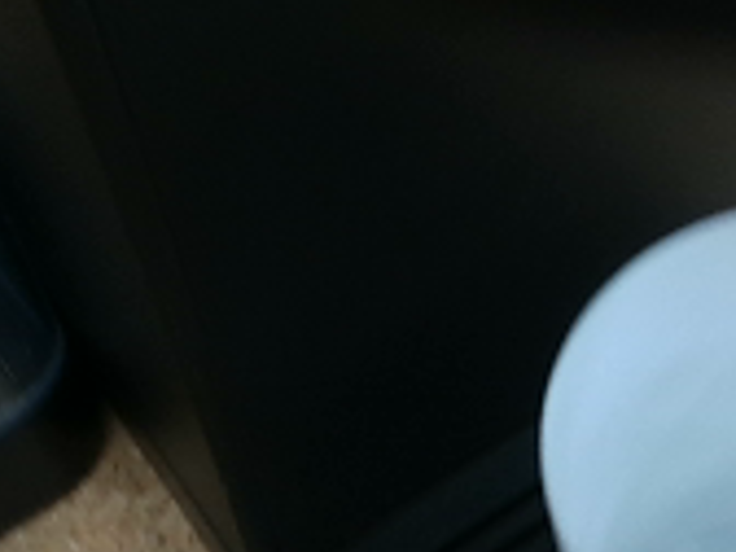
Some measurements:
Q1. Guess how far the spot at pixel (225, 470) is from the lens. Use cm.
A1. 21.1 centimetres

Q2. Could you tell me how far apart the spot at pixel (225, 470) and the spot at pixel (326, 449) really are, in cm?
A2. 1.9 centimetres

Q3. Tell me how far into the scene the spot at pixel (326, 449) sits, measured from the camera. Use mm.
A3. 222 millimetres

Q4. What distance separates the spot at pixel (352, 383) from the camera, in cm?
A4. 21.6 centimetres

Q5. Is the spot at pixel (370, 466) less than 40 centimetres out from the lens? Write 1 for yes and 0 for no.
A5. 1

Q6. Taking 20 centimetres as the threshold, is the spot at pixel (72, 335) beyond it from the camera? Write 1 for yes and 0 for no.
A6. 1

